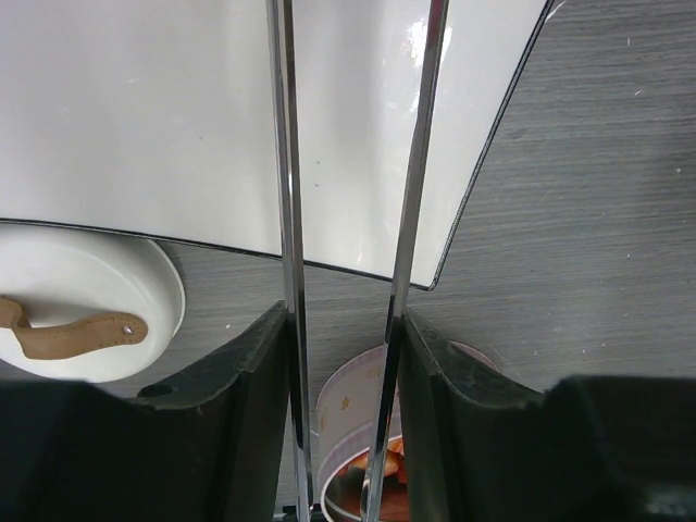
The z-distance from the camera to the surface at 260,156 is 18.4cm.
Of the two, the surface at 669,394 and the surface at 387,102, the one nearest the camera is the surface at 669,394.
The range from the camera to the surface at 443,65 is 16.9cm.
